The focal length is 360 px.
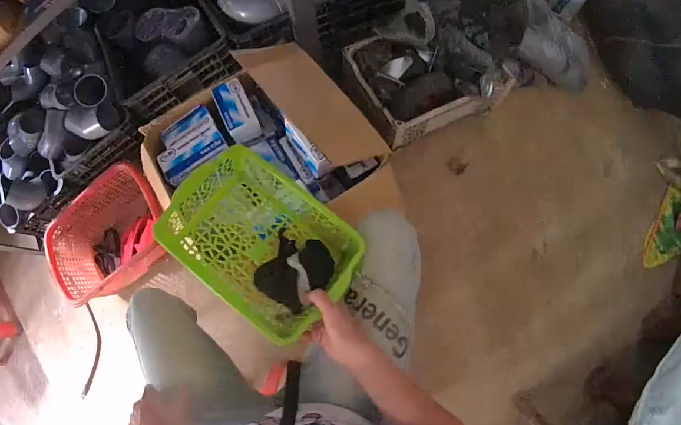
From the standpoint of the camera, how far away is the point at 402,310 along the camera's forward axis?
0.560 meters

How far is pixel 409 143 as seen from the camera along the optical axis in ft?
3.893

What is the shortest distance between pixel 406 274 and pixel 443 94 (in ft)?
2.067

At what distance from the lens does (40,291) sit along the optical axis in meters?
1.067

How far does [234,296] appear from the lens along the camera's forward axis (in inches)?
22.93

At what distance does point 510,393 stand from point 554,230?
61.0cm

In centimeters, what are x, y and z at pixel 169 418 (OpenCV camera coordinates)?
(-26.0, 32.1, 45.3)

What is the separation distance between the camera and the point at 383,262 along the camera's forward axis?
579 millimetres

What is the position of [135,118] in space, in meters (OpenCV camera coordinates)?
(-0.572, -0.288, 0.901)

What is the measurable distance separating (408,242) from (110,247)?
1.046 metres

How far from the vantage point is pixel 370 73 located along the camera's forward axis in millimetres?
1040

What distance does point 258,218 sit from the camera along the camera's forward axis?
639 mm

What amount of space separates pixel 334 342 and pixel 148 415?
315 mm

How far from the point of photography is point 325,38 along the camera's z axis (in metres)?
1.042

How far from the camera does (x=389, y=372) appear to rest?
1.559ft

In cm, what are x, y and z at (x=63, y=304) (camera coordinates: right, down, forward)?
(-104.6, 33.1, 105.6)
